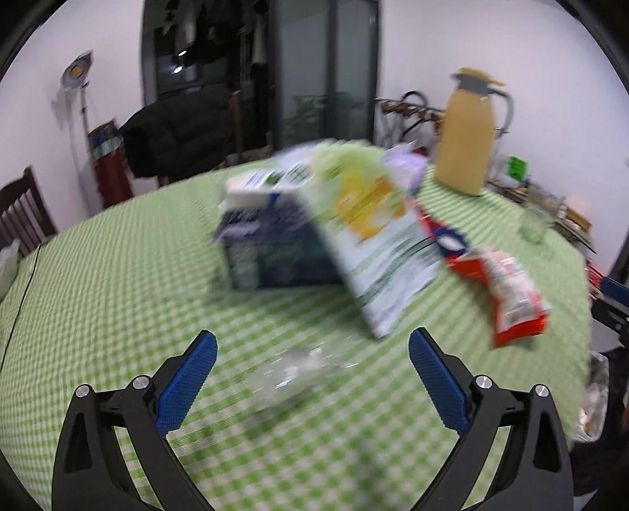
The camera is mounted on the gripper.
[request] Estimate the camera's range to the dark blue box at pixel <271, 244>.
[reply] 20.2 centimetres
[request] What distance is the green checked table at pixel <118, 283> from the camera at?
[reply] 23.2 centimetres
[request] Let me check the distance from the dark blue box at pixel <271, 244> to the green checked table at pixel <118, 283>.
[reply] 21.5 centimetres
